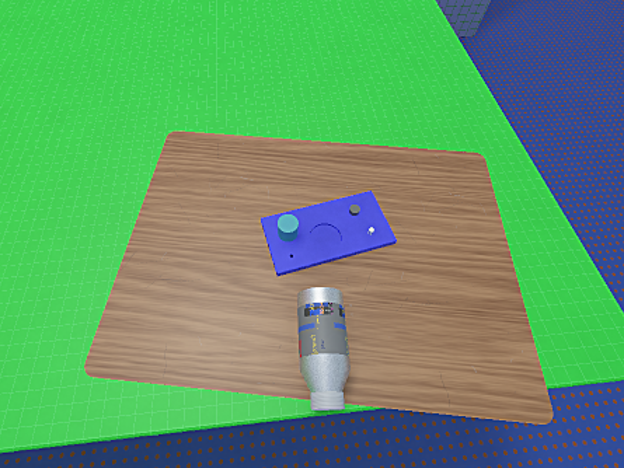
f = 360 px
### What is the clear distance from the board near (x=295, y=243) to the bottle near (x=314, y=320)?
35mm

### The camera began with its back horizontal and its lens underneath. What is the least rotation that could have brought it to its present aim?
28°

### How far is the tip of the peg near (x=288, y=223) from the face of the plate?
24mm

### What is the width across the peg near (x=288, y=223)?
24mm

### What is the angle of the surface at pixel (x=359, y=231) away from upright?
90°

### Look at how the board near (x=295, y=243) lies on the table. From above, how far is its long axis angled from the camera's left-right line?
19°

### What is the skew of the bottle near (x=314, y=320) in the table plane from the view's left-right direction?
87°

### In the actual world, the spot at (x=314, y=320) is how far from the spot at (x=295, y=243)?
107mm

